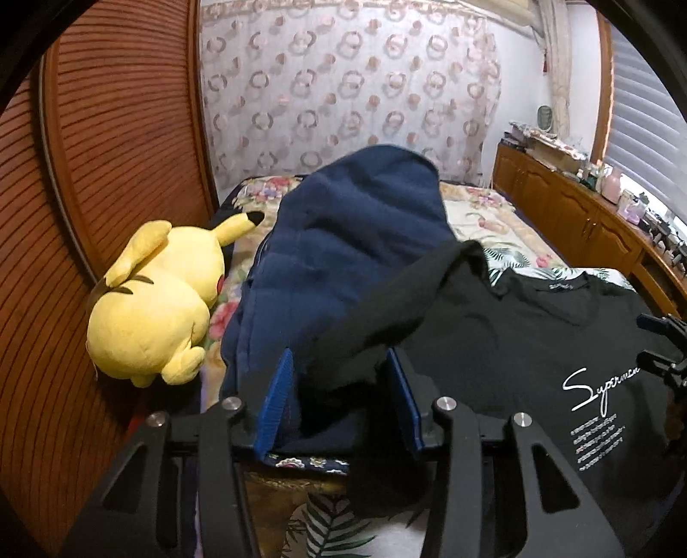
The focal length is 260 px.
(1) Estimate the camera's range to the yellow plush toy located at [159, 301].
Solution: ~351 mm.
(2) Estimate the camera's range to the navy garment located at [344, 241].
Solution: ~196 mm.
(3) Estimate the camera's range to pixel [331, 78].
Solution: ~1379 mm.
